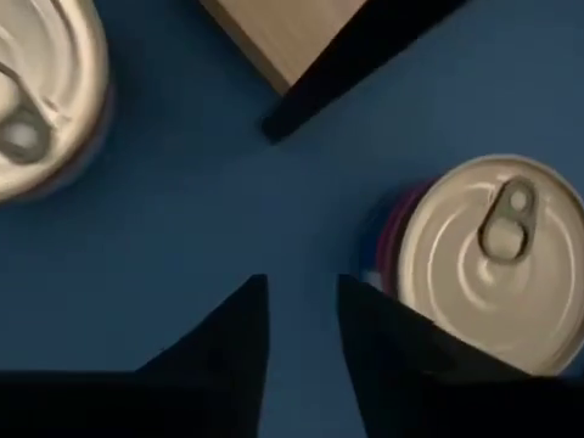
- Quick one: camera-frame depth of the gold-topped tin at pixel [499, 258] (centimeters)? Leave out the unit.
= 14.6
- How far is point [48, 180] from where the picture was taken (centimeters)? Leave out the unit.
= 11.0
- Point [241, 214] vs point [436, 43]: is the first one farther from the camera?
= no
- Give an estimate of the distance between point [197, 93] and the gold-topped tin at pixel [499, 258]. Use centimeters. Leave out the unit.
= 13.2
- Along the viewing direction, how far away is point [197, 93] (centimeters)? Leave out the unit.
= 16.1
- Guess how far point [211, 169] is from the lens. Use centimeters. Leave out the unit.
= 16.2
